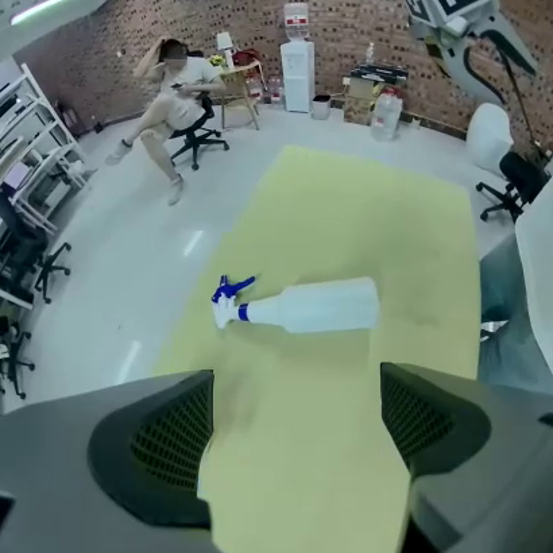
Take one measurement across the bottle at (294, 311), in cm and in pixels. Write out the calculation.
Physical size ≈ 7.7 cm
Opposite edges: (294, 333), (295, 286)
Apparent size = √((295 − 294)² + (333 − 286)²) = 47 px
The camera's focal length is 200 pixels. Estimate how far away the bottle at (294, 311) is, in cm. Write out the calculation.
Depth = focal length × physical size ÷ apparent size = 200 × 7.7 ÷ 47 = 32.8 cm
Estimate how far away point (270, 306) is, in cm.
33.1
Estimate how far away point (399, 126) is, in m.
2.079
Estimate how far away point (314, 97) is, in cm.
208.7
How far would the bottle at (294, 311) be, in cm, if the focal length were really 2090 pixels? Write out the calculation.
Depth = focal length × physical size ÷ apparent size = 2090 × 7.7 ÷ 47 = 342.4 cm
